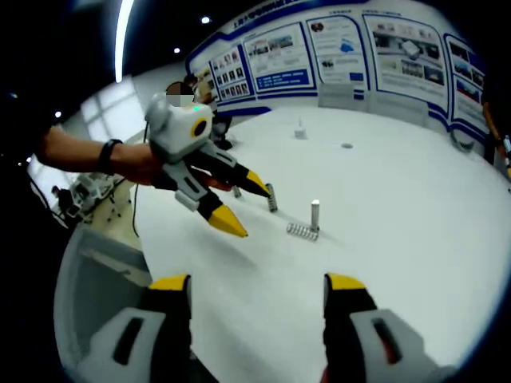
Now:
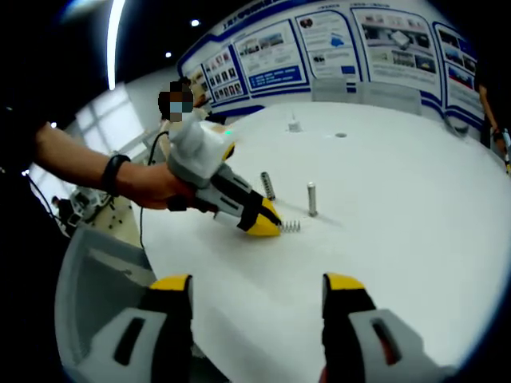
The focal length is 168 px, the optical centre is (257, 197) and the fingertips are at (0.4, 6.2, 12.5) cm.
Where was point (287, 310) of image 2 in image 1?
[286, 318]
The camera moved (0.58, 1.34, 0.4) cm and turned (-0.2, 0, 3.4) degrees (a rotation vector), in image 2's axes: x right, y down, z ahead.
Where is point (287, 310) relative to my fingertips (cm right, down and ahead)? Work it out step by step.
Match in image 1: (286, 318)
Lens distortion: too large to triangulate
Estimated depth ≈ 15.5 cm
Right of the camera ≈ 3.3 cm
Down from the camera ≈ 12.7 cm
Offset = (right, down, depth) - fingertips = (3.3, 12.7, 15.5) - (0.4, 6.2, 12.5) = (2.9, 6.5, 3.0) cm
Between the fingers? no
